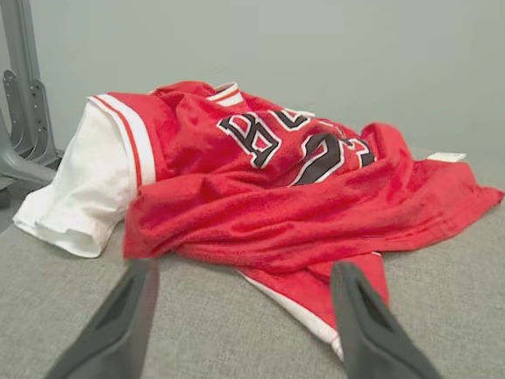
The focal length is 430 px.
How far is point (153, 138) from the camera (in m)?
0.313
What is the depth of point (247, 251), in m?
0.267
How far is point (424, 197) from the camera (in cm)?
31.8
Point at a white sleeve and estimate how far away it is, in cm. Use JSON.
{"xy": [73, 210], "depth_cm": 28.8}
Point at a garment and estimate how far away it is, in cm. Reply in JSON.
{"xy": [271, 193], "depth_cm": 28.8}
